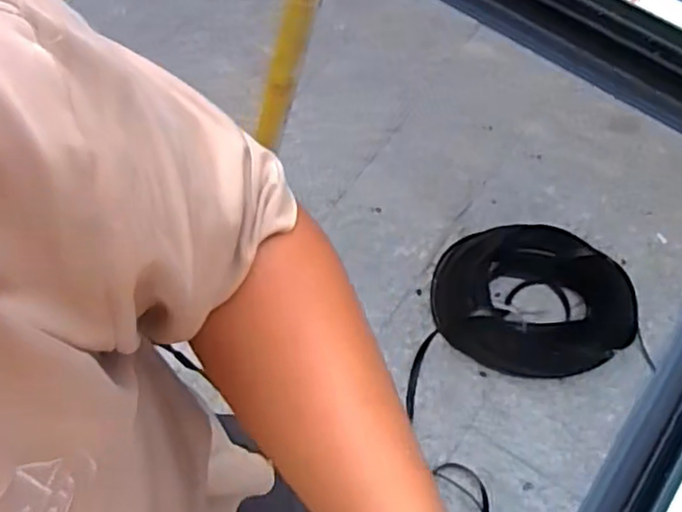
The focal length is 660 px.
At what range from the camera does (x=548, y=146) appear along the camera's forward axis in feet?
6.082

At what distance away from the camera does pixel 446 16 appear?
1996 millimetres

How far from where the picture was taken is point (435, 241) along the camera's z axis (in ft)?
5.642

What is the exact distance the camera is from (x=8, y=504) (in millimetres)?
221

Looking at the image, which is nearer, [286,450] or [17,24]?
[17,24]

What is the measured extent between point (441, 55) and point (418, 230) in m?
0.601

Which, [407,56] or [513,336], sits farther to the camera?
[407,56]

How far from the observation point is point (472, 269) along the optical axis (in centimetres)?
157.2

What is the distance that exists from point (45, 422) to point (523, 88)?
1895 millimetres

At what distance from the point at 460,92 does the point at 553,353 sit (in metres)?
0.821

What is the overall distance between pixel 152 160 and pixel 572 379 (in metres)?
1.521

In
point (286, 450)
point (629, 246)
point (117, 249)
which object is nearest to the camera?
point (117, 249)

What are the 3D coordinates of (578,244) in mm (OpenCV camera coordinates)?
(576, -27, 1609)

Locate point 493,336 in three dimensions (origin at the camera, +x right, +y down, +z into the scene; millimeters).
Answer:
(355, 188, 1544)

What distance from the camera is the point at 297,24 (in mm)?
1226

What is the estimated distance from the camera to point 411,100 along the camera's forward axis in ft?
6.281

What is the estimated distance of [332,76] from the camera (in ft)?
6.445

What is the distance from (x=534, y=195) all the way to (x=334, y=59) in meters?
0.711

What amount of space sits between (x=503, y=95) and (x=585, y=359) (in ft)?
2.679

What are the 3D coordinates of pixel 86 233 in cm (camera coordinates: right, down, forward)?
(-7.7, -0.7, 20.0)

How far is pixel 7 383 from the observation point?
198mm

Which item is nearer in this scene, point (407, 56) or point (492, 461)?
point (492, 461)

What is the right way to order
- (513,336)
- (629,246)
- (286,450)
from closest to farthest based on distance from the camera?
(286,450), (513,336), (629,246)
